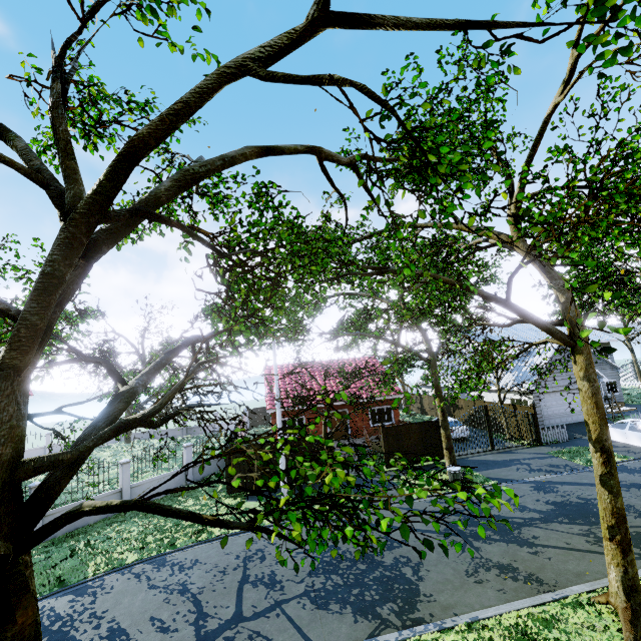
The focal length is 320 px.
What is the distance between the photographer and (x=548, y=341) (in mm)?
10133

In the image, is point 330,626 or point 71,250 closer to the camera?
point 71,250

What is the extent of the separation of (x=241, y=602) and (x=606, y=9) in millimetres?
13489

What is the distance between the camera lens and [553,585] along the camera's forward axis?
8641 millimetres

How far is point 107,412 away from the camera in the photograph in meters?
4.80

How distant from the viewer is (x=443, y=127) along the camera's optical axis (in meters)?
8.09

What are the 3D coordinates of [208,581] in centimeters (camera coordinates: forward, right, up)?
(1025, -357, -834)

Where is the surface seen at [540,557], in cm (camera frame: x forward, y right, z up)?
(983, 674, -726)

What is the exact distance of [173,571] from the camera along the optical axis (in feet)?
36.1

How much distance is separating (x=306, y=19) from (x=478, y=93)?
7363 millimetres

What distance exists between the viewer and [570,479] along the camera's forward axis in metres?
15.4

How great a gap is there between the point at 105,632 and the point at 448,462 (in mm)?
15165

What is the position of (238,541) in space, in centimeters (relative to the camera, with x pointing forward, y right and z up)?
(1264, -322, -871)

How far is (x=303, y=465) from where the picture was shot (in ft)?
10.1

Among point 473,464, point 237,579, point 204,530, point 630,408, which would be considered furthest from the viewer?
point 630,408

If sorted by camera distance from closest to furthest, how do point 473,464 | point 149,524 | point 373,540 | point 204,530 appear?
point 373,540
point 204,530
point 149,524
point 473,464

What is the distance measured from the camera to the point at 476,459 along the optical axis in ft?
63.8

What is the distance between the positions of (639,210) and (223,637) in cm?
1292

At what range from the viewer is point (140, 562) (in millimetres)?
11805

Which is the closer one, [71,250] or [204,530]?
[71,250]

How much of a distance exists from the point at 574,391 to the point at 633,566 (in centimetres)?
2089

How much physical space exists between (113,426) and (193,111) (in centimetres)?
389

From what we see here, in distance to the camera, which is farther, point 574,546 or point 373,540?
point 574,546
